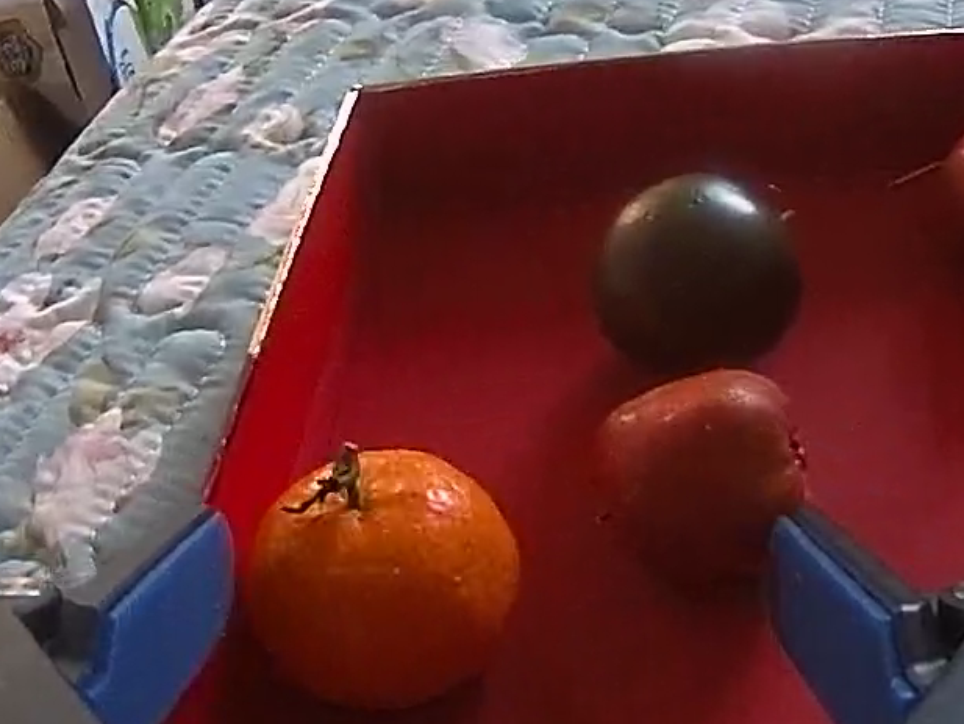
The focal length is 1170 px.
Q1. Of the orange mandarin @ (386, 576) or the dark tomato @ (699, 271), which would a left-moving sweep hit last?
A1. the orange mandarin

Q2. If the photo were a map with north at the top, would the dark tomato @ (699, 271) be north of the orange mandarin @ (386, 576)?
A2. yes

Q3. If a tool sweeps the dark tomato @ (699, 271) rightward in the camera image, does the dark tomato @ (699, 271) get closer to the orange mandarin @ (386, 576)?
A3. no

